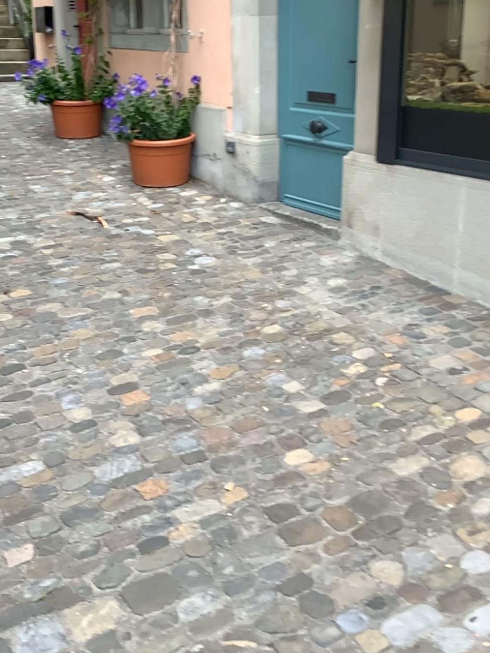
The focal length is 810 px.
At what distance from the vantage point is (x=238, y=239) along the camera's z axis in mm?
4867

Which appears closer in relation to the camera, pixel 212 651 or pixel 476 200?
pixel 212 651

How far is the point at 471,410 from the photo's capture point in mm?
3011

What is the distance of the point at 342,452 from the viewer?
2773 millimetres

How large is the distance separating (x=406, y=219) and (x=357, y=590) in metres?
2.52

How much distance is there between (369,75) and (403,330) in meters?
1.56

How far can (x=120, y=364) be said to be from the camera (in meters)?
3.34

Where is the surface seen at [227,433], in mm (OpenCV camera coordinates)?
(-61, 373, 2884)

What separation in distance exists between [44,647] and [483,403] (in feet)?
5.88

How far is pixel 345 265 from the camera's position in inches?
174

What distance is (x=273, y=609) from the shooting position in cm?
212

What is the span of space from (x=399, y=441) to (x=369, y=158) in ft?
6.89

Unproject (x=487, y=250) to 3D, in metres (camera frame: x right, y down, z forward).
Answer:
(1.16, -0.36, 3.86)

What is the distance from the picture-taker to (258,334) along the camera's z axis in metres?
3.61

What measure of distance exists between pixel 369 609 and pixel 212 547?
0.47 metres

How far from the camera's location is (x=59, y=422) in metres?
2.94

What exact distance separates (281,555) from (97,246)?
276cm

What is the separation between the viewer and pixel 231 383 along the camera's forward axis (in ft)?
10.5

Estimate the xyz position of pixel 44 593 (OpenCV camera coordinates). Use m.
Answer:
(-0.52, 0.69, 2.17)
